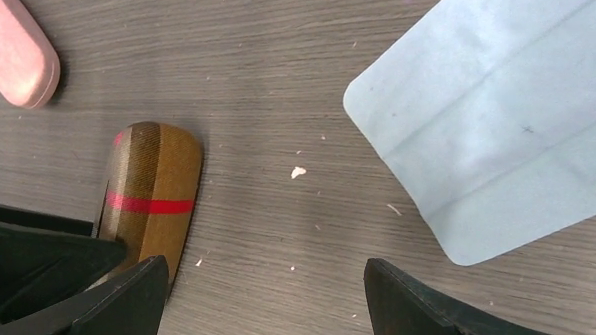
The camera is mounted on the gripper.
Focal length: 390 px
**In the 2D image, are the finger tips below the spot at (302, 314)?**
no

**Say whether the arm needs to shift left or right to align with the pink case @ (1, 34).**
left

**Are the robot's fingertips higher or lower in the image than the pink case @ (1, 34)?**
lower

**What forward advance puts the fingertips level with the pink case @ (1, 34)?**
25.8 centimetres

